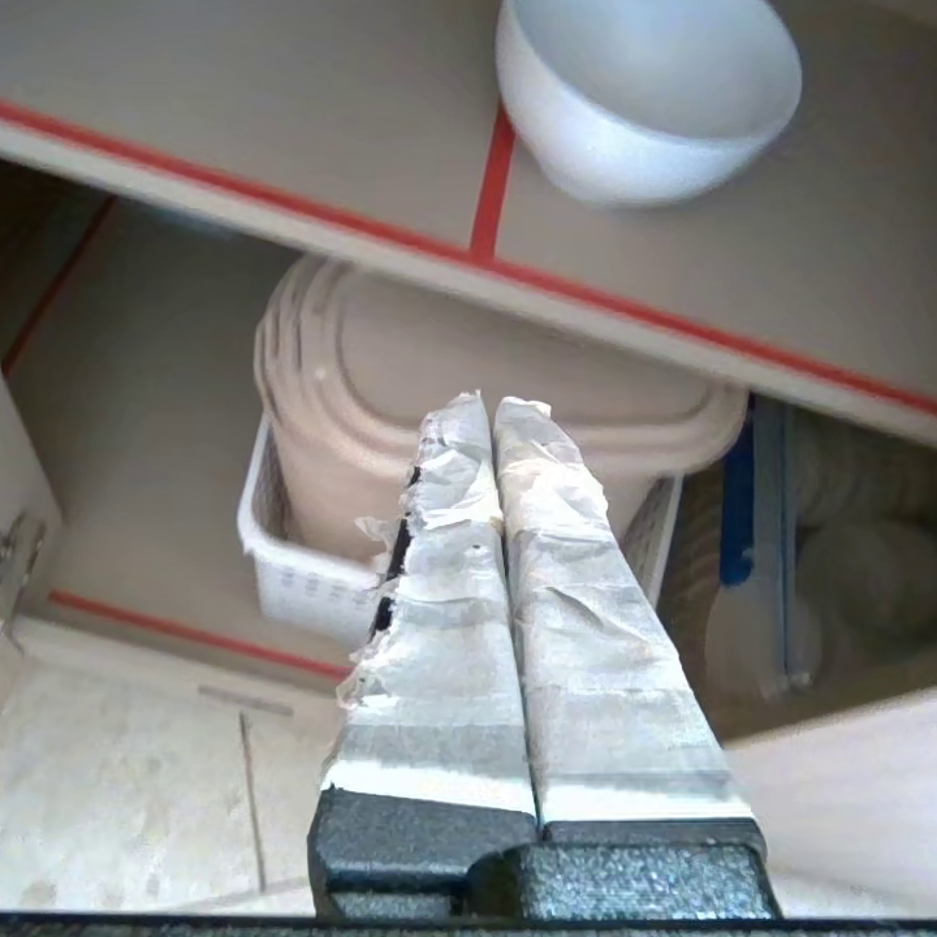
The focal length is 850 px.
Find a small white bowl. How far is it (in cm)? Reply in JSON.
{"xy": [646, 82], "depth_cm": 35.0}
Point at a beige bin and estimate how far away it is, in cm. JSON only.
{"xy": [374, 346], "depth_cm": 41.4}
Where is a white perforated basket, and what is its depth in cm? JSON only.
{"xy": [310, 581], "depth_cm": 54.2}
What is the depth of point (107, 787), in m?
0.67
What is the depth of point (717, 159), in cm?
29.4
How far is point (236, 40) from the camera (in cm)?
34.2
